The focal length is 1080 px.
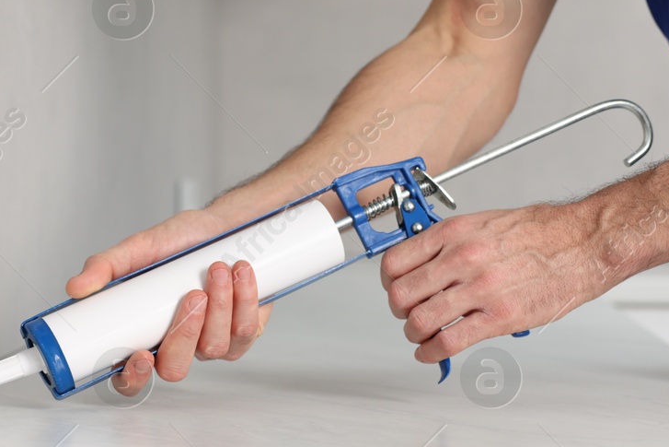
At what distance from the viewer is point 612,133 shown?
8.32 ft

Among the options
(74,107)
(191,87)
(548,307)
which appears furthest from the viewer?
(191,87)

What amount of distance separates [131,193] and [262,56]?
0.88m

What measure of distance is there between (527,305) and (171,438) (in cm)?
28

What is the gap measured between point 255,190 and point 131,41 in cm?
81

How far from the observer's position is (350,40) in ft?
8.29

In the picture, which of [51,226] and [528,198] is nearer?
[51,226]

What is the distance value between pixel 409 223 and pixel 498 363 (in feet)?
0.89

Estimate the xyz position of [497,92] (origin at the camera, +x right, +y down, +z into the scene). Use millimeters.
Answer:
(175, -141, 1164)

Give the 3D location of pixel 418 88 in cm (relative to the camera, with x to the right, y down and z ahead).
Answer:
(9, -14, 110)

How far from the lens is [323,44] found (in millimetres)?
2531

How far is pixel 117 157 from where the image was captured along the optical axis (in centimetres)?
163

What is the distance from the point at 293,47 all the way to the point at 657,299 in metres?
1.00

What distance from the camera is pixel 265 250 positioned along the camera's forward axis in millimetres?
768

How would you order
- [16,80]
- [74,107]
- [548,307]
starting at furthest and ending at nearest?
1. [74,107]
2. [16,80]
3. [548,307]

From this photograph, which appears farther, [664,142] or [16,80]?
[664,142]

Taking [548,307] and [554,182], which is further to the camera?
[554,182]

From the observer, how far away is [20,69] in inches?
44.2

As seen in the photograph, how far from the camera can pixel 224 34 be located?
2514 millimetres

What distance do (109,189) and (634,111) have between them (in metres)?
0.90

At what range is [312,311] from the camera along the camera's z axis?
150 cm

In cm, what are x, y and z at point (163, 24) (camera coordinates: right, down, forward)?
(-31, -36, 191)

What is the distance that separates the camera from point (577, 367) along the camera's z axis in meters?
1.09
